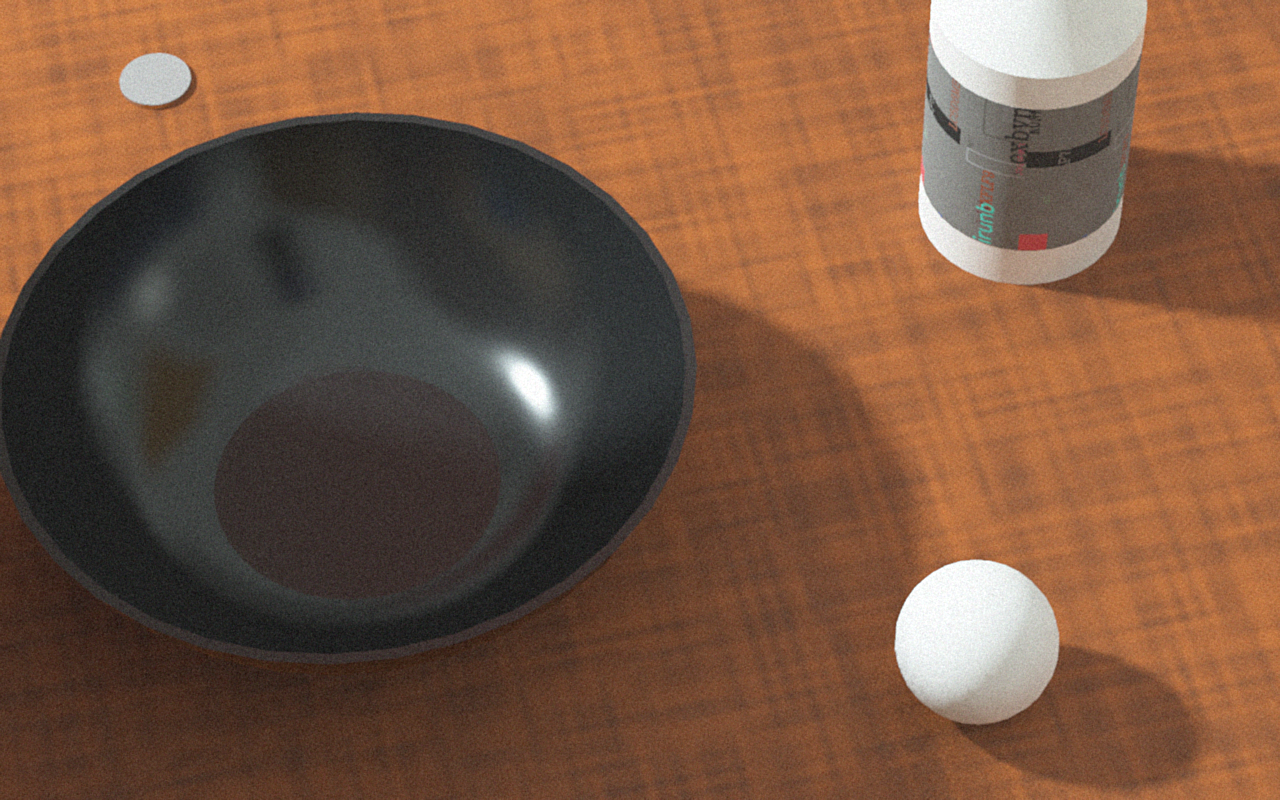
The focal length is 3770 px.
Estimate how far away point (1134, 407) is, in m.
1.06
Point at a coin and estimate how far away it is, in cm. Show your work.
Location: (155, 81)
Opposite edges: (120, 86), (190, 75)
Size in pixels = √((190 - 120)² + (86 - 75)²) = 71 px
Physical size ≈ 2.1 cm
Distance = focal length × physical size / size in pixels = 3770 × 2.1 / 71 = 111.5 cm
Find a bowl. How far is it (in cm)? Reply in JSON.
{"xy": [344, 391], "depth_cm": 106.7}
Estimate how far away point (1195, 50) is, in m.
1.15
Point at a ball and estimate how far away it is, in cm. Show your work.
Location: (977, 642)
Opposite edges: (919, 584), (1034, 699)
Size in pixels = √((1034 - 919)² + (699 - 584)²) = 163 px
Physical size ≈ 4.2 cm
Distance = focal length × physical size / size in pixels = 3770 × 4.2 / 163 = 97.1 cm
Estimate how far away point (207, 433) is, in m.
1.06
